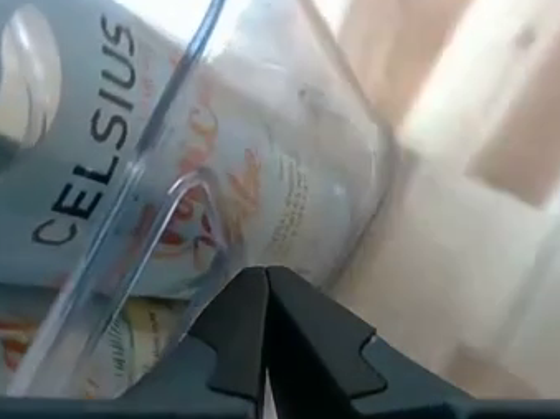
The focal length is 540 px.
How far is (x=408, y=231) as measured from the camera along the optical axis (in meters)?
0.156

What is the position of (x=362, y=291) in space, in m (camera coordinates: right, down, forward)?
(0.023, 0.024, 0.159)

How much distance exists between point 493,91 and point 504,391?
7.8cm

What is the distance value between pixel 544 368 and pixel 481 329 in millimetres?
16

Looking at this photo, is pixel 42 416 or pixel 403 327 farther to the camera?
pixel 403 327

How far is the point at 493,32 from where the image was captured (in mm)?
155

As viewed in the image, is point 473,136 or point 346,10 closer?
point 473,136

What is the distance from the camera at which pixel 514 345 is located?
139 mm

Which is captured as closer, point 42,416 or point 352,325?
point 42,416

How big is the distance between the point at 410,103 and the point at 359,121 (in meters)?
0.020

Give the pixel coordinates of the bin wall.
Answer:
[187,211]

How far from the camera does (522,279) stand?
0.463ft

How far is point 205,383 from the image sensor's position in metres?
0.060

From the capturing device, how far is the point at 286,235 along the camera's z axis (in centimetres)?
12.7

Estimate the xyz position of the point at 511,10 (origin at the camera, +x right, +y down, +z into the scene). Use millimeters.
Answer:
(63, -55, 154)

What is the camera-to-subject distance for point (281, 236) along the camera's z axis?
12.6 centimetres

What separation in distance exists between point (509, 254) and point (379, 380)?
3.64 inches

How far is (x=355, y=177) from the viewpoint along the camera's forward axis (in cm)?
14.9
